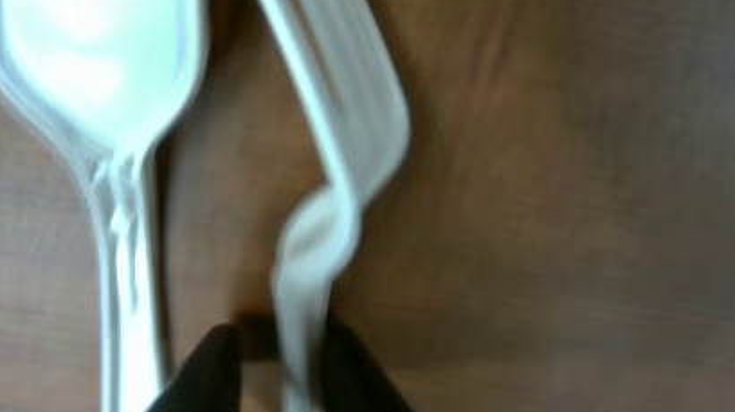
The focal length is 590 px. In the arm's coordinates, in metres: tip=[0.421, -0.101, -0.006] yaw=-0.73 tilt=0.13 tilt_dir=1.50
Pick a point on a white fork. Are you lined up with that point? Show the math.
White fork: pixel (89, 15)
Spot straight below the gripper: (281, 347)
Error right in the picture ≈ -0.025 m
Error up in the picture ≈ 0.054 m
Picture right, in the arm's axes = (cos(yaw), sin(yaw)) = (cos(-0.73), sin(-0.73)) = (0.745, -0.667)
Picture up, in the arm's axes = (-sin(yaw), cos(yaw)) = (0.667, 0.745)
Move = error right × picture right + error up × picture up = -0.025 × (0.745, -0.667) + 0.054 × (0.667, 0.745) = (0.017, 0.057) m
New position = tip + move = (0.421, -0.101) + (0.017, 0.057) = (0.438, -0.044) m
Length of the move = √(0.017² + 0.057²) = 0.059 m
Lined up (within 0.02 m)? 0.059 ≥ 0.02, so no
